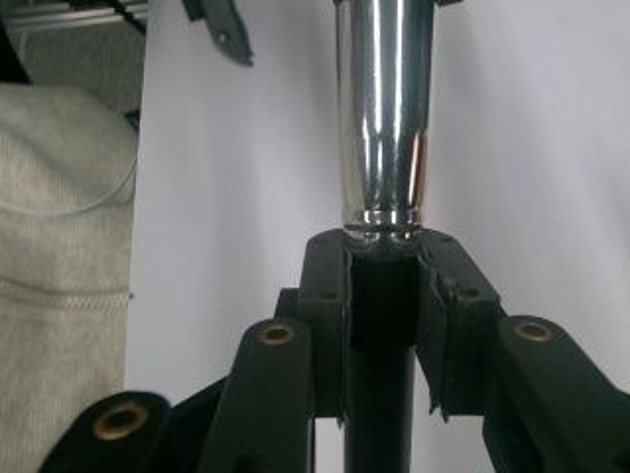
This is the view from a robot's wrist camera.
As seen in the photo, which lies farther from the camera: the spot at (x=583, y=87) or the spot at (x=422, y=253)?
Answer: The spot at (x=583, y=87) is the more distant one.
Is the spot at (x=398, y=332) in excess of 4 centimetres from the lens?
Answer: Yes
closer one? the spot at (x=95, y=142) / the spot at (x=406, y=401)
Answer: Closer: the spot at (x=406, y=401)
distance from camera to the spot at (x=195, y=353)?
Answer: Around 20.6 centimetres.
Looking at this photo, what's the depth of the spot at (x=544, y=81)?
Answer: Approximately 24.0 centimetres.
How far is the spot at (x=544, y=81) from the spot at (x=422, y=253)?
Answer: Roughly 20.8 centimetres in a straight line.
